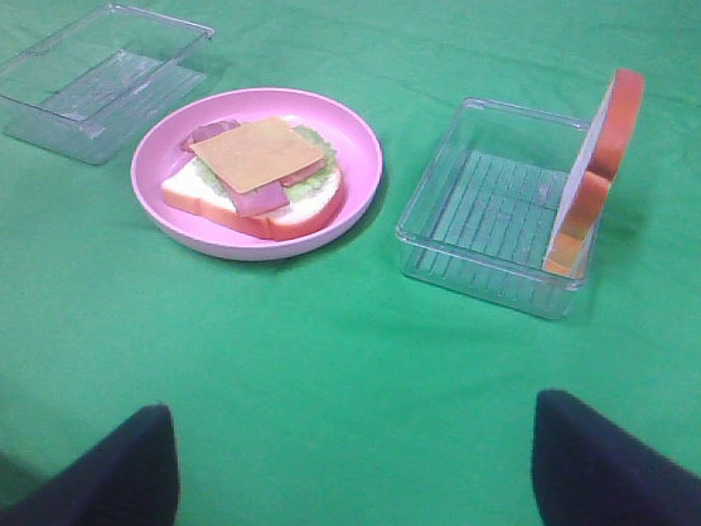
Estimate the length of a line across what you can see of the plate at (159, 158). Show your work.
Physical size: about 20.1 cm
Edges: (131, 174), (380, 174)
Size in pixels = 380 - 131 = 249 px
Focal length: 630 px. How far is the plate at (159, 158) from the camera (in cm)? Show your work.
Depth = focal length * physical size / size in pixels = 630 * 20.1 / 249 = 50.9 cm
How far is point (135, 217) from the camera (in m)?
0.52
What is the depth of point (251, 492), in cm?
36.7
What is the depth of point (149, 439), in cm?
10.4
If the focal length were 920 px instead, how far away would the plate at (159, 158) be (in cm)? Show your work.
Depth = focal length * physical size / size in pixels = 920 * 20.1 / 249 = 74.3 cm
